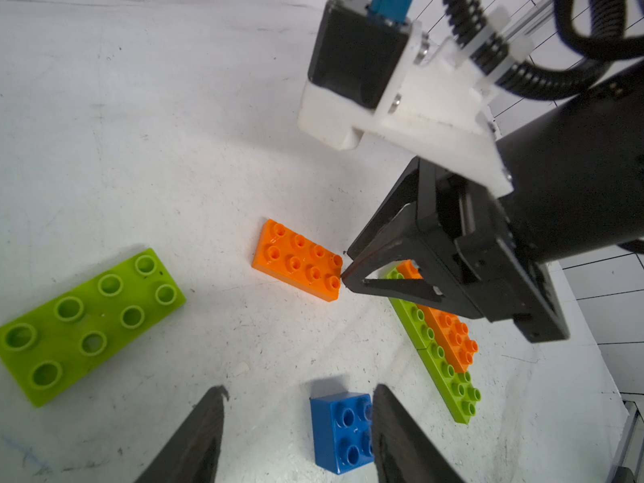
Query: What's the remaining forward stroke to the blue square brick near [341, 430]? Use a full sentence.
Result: The remaining forward travel before the fingers are even with the blue square brick near [341, 430] is 25 mm.
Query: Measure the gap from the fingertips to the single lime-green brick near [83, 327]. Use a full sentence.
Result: From the fingertips, the distance to the single lime-green brick near [83, 327] comes to 85 mm.
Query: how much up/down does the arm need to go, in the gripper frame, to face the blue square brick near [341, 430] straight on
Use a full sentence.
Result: In the wrist camera image, the vertical offset of the blue square brick near [341, 430] from the gripper's pointing line is 62 mm down.
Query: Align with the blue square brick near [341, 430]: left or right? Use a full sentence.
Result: To reach the blue square brick near [341, 430], the hand has to go right.
